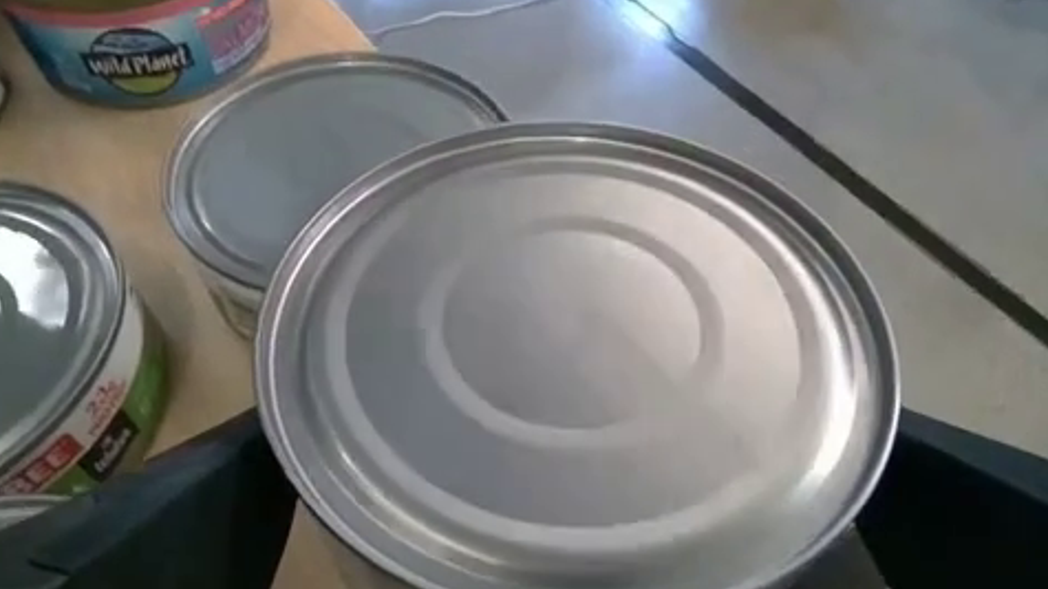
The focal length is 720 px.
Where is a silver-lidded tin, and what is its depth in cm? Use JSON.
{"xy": [576, 356], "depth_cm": 9.6}
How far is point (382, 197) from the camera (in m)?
0.111
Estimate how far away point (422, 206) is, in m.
0.111
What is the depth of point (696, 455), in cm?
8.8
